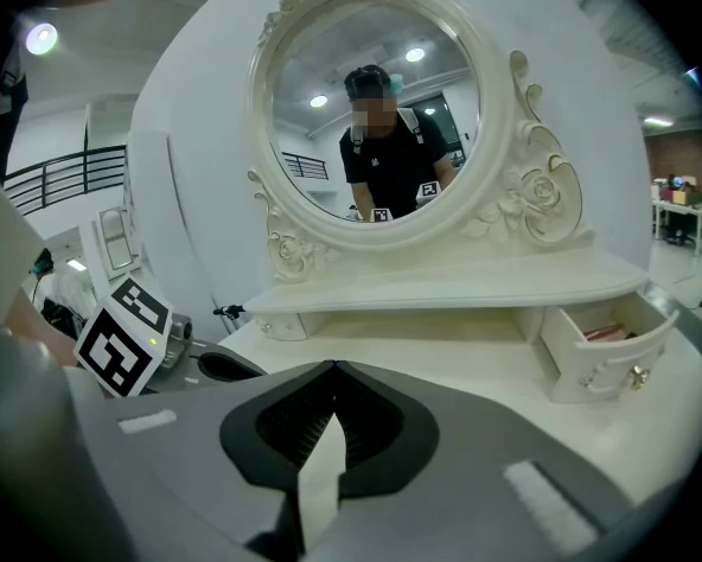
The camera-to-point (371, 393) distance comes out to 2.8 inches.
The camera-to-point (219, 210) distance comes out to 22.4 inches.
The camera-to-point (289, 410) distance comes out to 2.6 inches.
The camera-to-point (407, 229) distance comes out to 11.2 inches.
